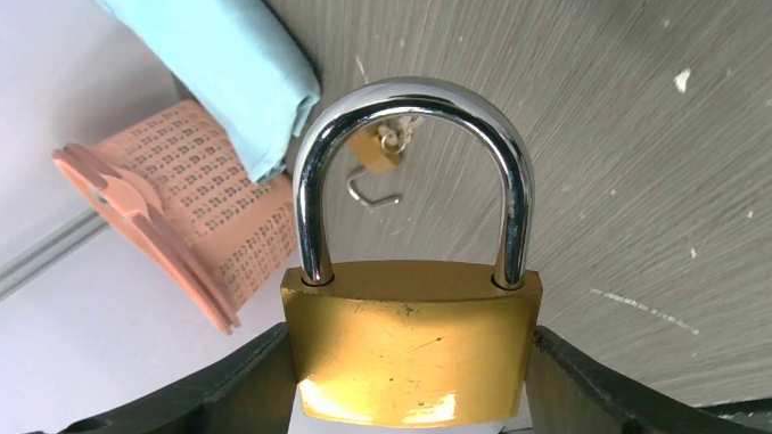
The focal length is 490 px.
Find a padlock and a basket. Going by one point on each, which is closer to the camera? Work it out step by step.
Padlock: at (410, 340), depth: about 12.8 cm
Basket: at (199, 220), depth: about 57.1 cm
Comparison: 12.8 < 57.1
Closer: padlock
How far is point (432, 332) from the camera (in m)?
0.127
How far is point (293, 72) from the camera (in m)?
0.402
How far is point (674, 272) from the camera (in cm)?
30.9
